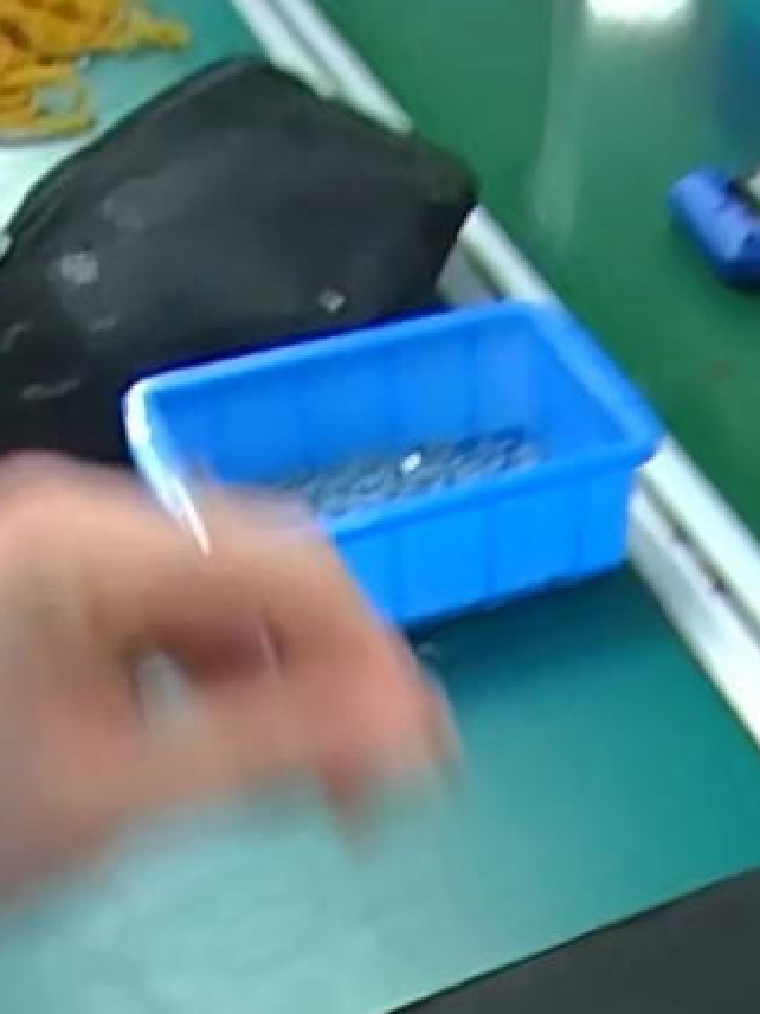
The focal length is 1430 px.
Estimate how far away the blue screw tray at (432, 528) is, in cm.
46.9
